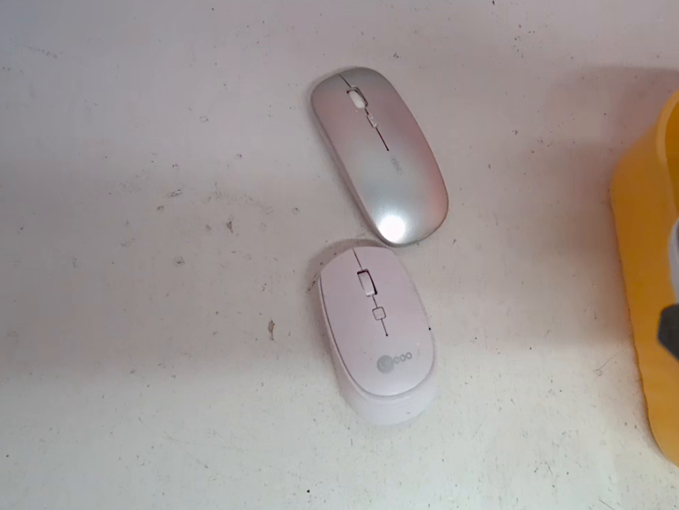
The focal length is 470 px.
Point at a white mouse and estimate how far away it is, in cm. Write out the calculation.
Location: (376, 319)
Edges: (356, 247), (402, 422)
Span in the image = sqrt((402 - 356)^2 + (422 - 247)^2) = 181 px
Real span ≈ 9.9 cm
Distance from the camera = focal length * real span / span in the image = 470 * 9.9 / 181 = 25.7 cm
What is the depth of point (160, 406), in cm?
25.9
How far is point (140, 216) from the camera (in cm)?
27.1
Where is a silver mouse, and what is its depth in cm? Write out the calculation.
Location: (376, 140)
Edges: (341, 71), (424, 237)
Span in the image = sqrt((424 - 341)^2 + (237 - 71)^2) = 186 px
Real span ≈ 11.1 cm
Distance from the camera = focal length * real span / span in the image = 470 * 11.1 / 186 = 28.0 cm
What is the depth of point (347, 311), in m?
0.27
